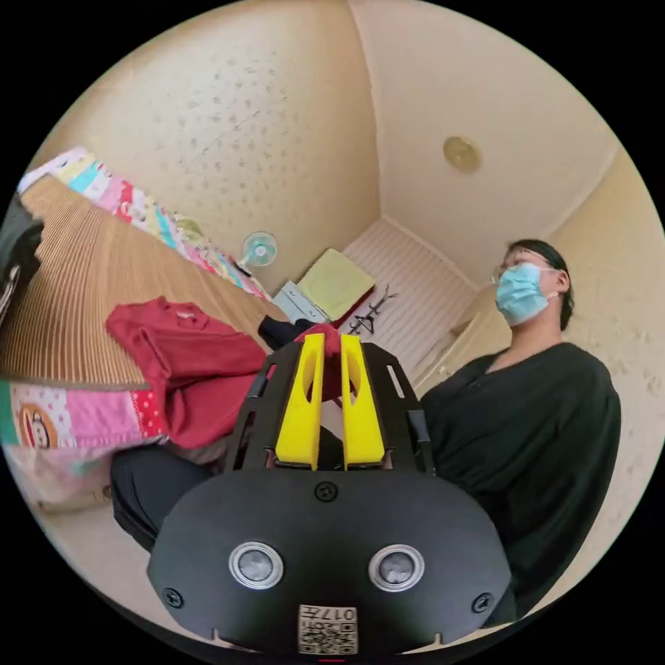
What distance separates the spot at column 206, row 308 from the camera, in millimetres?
669

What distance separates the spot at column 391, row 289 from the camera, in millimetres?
2991

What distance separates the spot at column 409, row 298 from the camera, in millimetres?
2947

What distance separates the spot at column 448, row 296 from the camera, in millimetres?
2887

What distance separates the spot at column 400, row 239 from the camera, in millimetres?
3103

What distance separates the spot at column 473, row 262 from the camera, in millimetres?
2531

